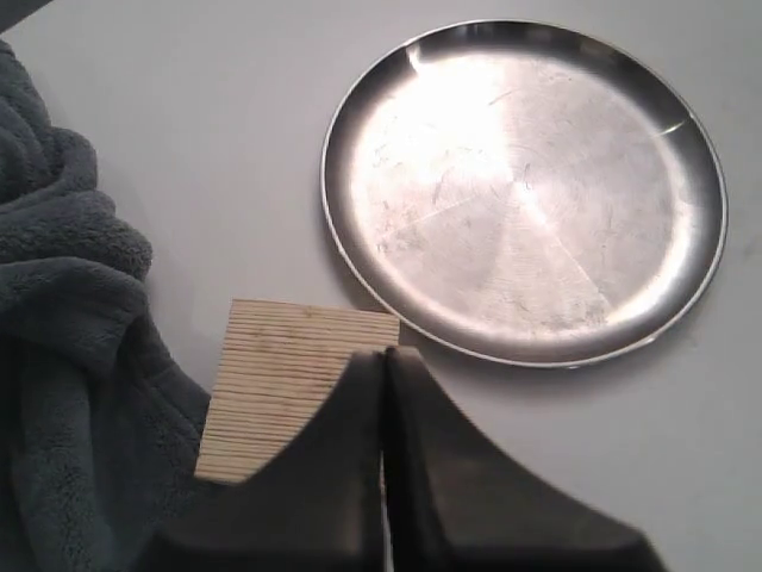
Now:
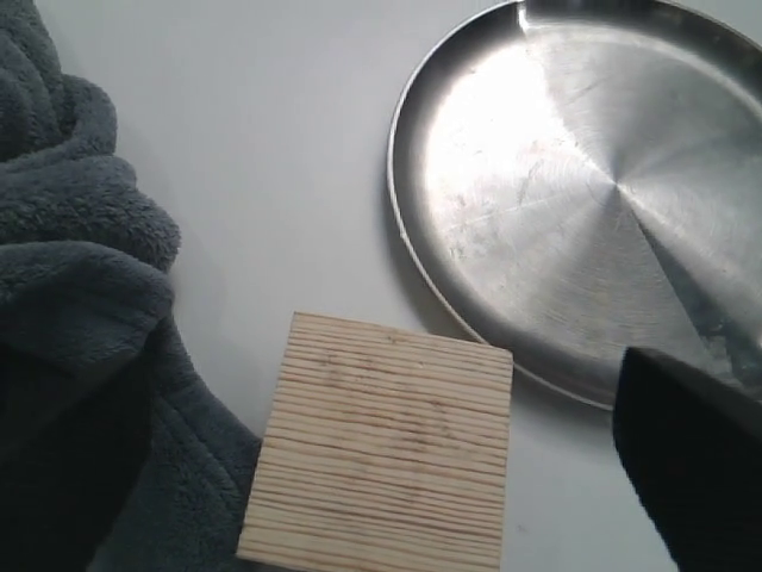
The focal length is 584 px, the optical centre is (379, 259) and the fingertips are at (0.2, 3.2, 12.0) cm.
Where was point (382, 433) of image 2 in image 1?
[300, 383]
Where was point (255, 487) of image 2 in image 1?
[207, 427]
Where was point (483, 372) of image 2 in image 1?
[377, 333]
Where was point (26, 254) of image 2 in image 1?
[29, 268]
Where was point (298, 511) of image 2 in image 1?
[239, 442]
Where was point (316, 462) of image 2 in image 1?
[251, 407]
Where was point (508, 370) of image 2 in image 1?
[395, 330]
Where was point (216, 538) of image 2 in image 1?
[185, 473]
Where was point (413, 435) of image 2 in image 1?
[324, 382]
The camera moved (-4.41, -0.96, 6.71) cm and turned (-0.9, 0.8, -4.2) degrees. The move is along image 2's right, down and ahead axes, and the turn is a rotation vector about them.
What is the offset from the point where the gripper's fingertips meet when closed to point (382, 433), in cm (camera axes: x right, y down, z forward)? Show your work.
In image 1: (300, 383)
Lens distortion: small
Corrected for the turn = (300, 383) rotated by (0.9, -0.8, 4.2) degrees = (283, 367)
Disparity in x = 283 − 382 = -99 px
Pixels from centre = 283 − 379 = -96 px
Depth = (focal length × move right − pixels from centre × move ahead) / disparity = (584 × (-4.41) − (-96) × 6.71) / (-99) = (-2575.44 − (-644.16)) / (-99) = -1931.28 / (-99) = 19.5 cm
Right of the camera = (x − centre x) × depth / focal length = (382 − 379) × 19.5 / 584 = 0.1 cm
Down from the camera = (y − centre y) × depth / focal length = (433 − 259) × 19.5 / 584 = 5.8 cm
Offset = (right, down, depth) − fingertips = (0.1, 5.8, 19.5) − (0.2, 3.2, 12.0) = (-0.1, 2.6, 7.5) cm
If I closed now, would that point be between the fingertips? no
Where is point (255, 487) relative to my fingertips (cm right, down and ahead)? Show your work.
In image 1: (207, 427)
Lens distortion: small
Corrected for the turn = (207, 427) rotated by (0.9, -0.8, 4.2) degrees = (187, 405)
Disparity in y = 405 − 487 = -82 px
Pixels from centre = 405 − 259 = 146 px
Depth = (focal length × move down − pixels from centre × move ahead) / disparity = (584 × (-0.96) − 146 × 6.71) / (-82) = (-560.64 − 979.66) / (-82) = -1540.3 / (-82) = 18.8 cm
Right of the camera = (x − centre x) × depth / focal length = (255 − 379) × 18.8 / 584 = -4.0 cm
Down from the camera = (y − centre y) × depth / focal length = (487 − 259) × 18.8 / 584 = 7.3 cm
Offset = (right, down, depth) − fingertips = (-4.0, 7.3, 18.8) − (0.2, 3.2, 12.0) = (-4.2, 4.1, 6.8) cm
If I closed now, would that point be between the fingertips? no
